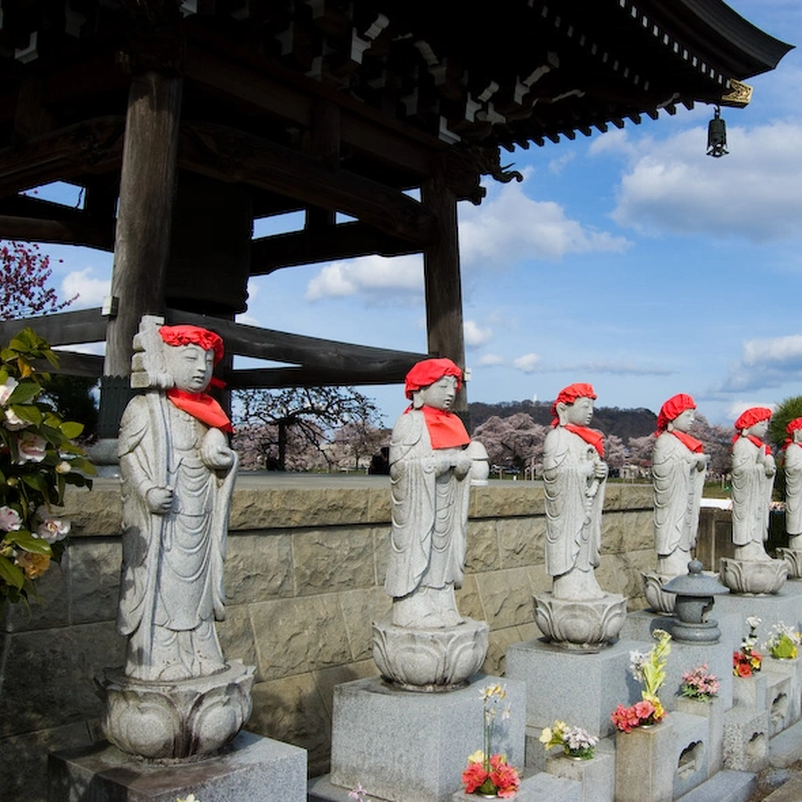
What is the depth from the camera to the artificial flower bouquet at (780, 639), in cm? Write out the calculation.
Edges: (781, 622), (781, 659)
True span across the view ≈ 32.5 cm
Span in pixels = 659 − 622 = 37 px
Focal length ≈ 890 px
Depth = focal length × true span ÷ span in pixels = 890 × 32.5 ÷ 37 = 781.8 cm
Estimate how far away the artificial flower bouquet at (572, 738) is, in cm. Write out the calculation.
Edges: (541, 731), (595, 749)
True span across the view ≈ 31.4 cm
Span in pixels = √((595 − 541)² + (749 − 731)²) = 57 px
Depth = focal length × true span ÷ span in pixels = 890 × 31.4 ÷ 57 = 490.3 cm
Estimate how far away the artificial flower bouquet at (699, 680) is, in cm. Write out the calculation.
Edges: (679, 687), (719, 687)
True span across the view ≈ 27.8 cm
Span in pixels = 719 − 679 = 40 px
Depth = focal length × true span ÷ span in pixels = 890 × 27.8 ÷ 40 = 618.5 cm
